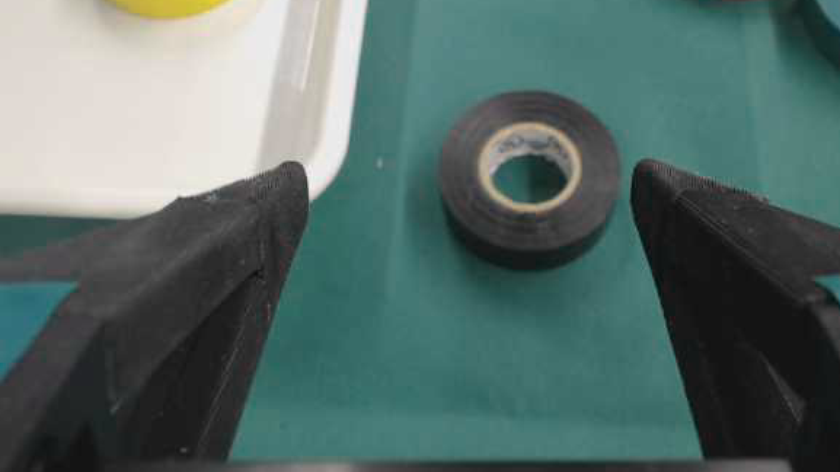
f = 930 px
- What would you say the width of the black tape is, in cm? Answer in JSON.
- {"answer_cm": 6.4}
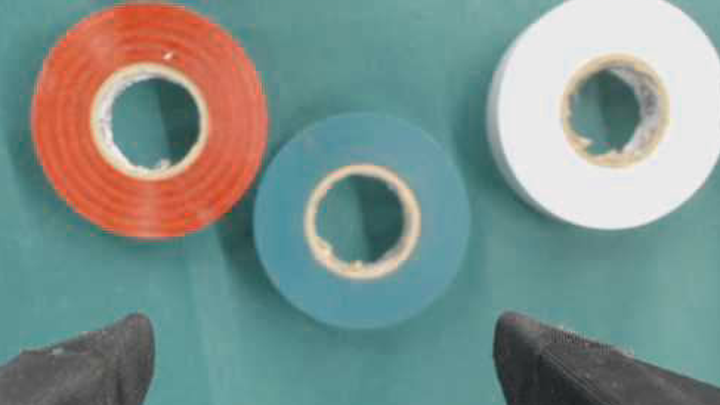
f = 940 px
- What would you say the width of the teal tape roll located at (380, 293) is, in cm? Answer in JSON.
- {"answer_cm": 7.0}
